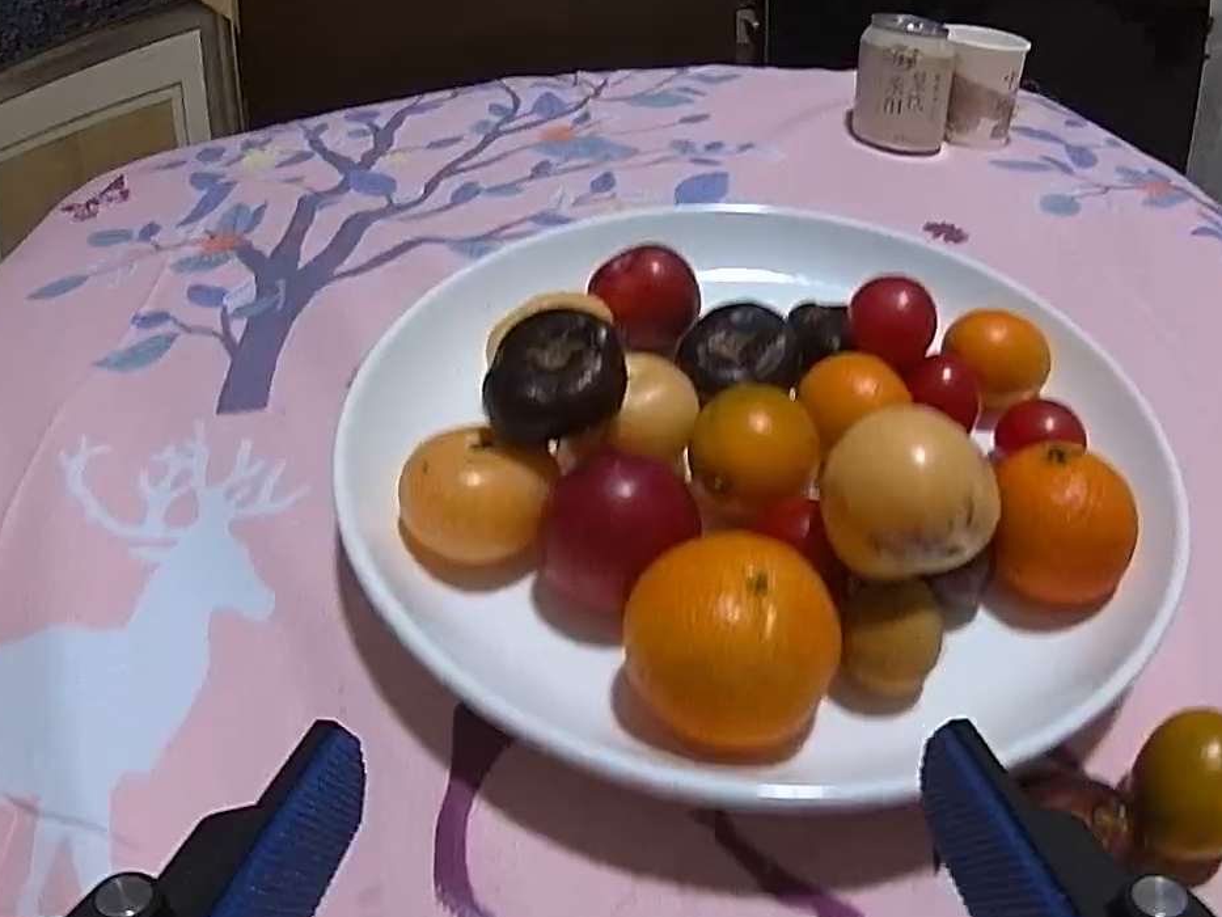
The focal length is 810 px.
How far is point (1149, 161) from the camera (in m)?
0.490
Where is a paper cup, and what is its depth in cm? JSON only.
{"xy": [988, 87], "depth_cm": 46.5}
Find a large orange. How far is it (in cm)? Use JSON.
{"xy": [732, 639], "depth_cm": 15.7}
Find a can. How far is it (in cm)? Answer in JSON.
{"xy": [900, 87], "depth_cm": 45.3}
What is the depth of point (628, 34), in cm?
116.0
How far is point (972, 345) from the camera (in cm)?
25.3
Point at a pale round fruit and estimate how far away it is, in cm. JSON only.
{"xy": [908, 490], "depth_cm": 16.1}
